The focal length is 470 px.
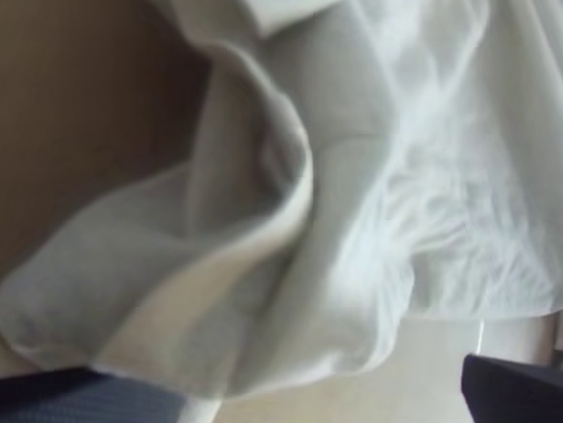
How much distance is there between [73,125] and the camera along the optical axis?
10.8cm

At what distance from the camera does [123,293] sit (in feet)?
0.246

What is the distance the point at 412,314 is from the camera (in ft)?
0.609

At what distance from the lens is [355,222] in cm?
7.7

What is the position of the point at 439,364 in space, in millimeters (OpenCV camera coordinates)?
(79, 76, 216)

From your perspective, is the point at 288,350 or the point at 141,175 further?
the point at 141,175

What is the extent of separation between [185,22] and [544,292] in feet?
0.823

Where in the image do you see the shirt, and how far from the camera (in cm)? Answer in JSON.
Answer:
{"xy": [466, 146], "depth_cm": 18.9}

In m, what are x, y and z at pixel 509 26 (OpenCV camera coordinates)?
(0.095, -0.081, 0.171)

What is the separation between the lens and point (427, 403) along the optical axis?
0.219 metres

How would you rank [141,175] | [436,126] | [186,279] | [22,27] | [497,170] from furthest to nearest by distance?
[497,170] → [436,126] → [141,175] → [22,27] → [186,279]

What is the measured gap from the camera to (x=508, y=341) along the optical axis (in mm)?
254

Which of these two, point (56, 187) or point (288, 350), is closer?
point (288, 350)

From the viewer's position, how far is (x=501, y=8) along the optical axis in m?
0.165

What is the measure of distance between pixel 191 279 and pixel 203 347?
0.039ft

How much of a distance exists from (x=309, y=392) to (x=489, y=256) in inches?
4.11

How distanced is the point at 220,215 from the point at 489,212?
15.7 centimetres

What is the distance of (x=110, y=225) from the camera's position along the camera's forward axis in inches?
3.38
